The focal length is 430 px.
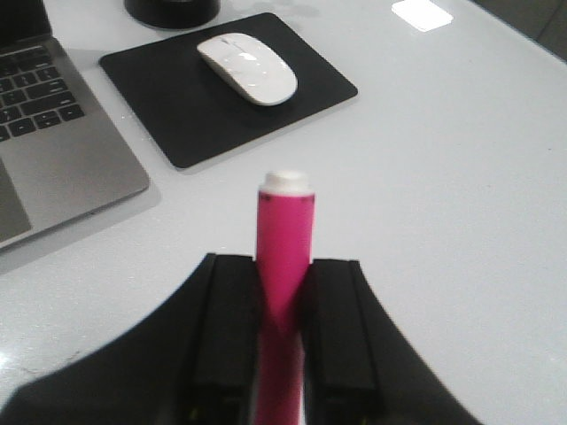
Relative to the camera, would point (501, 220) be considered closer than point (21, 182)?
No

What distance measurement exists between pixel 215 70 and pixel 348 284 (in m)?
0.358

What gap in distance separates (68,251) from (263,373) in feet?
0.770

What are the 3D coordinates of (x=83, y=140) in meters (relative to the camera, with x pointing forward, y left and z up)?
(0.347, 0.159, 0.042)

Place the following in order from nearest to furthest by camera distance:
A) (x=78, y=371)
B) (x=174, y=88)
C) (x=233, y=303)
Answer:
1. (x=78, y=371)
2. (x=233, y=303)
3. (x=174, y=88)

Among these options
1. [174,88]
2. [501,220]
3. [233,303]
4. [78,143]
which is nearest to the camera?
[233,303]

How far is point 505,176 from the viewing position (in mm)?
402

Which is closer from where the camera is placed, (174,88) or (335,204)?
(335,204)

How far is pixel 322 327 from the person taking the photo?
0.286 feet

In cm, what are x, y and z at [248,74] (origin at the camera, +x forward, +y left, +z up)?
(40.5, 3.3, 11.0)

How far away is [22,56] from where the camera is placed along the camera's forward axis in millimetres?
397

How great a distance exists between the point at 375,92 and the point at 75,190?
299 mm

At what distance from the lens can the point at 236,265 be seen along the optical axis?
0.111 meters

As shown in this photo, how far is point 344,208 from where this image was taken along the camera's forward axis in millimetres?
354

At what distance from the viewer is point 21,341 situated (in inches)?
10.23

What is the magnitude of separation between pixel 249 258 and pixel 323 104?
1.096 feet

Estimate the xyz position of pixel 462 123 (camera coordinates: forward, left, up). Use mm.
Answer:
(441, -180, 70)

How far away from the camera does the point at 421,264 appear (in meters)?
0.332

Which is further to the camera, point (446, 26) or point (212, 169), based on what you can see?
point (446, 26)

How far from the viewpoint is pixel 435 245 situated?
1.128 ft

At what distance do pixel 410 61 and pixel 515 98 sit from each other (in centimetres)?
12.0

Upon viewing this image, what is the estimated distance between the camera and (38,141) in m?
0.340

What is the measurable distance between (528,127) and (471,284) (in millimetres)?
215
